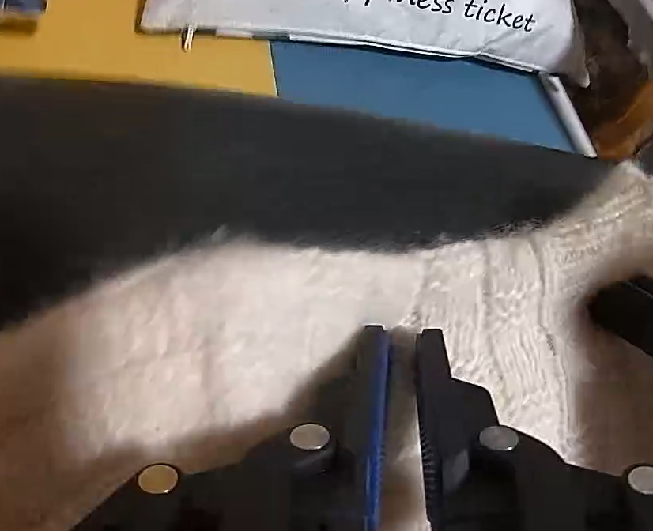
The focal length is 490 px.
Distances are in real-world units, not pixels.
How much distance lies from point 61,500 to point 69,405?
23 millimetres

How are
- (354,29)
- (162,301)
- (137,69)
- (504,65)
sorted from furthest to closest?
1. (504,65)
2. (354,29)
3. (137,69)
4. (162,301)

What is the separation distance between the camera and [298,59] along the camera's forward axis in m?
0.43

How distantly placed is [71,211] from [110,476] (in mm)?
74

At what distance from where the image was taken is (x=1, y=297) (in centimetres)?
11.1

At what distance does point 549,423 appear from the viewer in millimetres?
133

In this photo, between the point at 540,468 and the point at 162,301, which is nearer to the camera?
the point at 540,468

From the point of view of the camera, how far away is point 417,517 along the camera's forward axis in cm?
10.7

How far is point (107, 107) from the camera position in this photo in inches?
5.71

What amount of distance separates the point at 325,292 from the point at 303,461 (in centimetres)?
6.3

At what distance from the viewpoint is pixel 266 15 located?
1.329 ft

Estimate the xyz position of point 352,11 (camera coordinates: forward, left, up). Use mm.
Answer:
(424, -20, 244)

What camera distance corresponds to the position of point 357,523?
0.07m

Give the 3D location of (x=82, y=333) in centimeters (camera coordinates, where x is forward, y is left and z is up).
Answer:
(10.8, 6.0, -1.8)

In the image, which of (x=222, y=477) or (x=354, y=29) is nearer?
(x=222, y=477)

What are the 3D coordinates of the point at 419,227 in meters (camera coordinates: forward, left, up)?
(0.170, -0.033, 0.013)

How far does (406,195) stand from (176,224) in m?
0.08

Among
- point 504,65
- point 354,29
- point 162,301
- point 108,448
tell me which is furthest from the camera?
point 504,65

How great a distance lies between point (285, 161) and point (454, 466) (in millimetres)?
116

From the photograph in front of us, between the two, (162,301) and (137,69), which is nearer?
(162,301)

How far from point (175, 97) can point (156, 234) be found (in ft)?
0.17

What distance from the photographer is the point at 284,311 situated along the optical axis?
0.13 meters

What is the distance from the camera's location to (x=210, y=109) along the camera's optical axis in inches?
6.28
